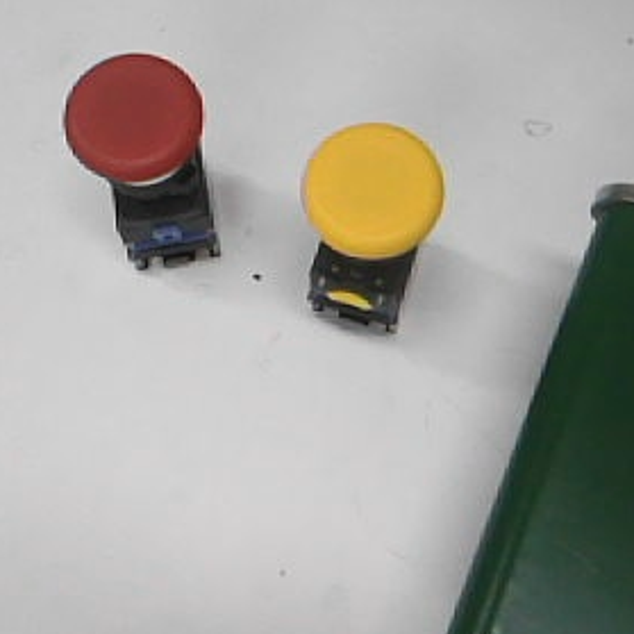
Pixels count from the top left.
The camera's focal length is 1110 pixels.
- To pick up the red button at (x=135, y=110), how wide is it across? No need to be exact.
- about 4 cm
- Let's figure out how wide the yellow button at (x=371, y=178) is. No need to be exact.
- about 4 cm
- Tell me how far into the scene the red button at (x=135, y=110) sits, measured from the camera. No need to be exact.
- about 30 cm
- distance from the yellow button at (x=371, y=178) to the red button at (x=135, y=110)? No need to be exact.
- about 7 cm
